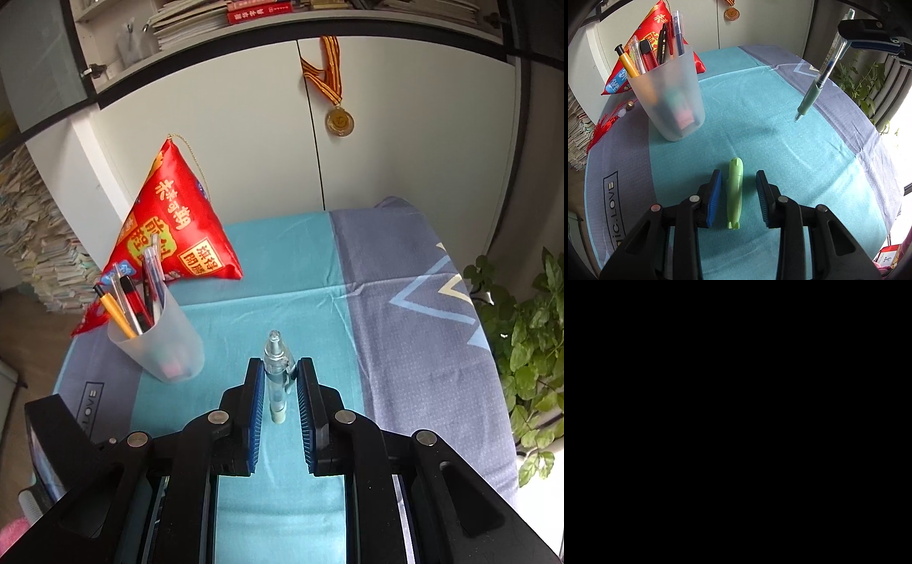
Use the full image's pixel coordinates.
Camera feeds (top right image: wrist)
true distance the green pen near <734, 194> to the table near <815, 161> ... 3.9 inches
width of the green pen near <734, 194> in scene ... 0.5 inches
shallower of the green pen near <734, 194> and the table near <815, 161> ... The green pen
